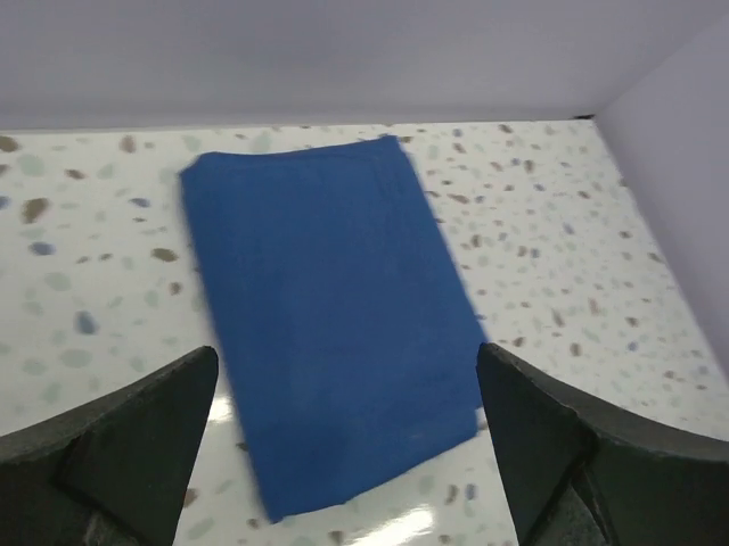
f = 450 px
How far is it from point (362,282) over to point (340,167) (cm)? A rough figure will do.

14 cm.

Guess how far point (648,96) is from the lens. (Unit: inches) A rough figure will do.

29 in.

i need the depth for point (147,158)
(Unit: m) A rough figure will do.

0.42 m.

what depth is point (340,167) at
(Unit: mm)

505 mm.

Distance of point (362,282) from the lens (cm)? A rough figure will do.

46 cm.

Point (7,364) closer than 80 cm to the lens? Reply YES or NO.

YES.

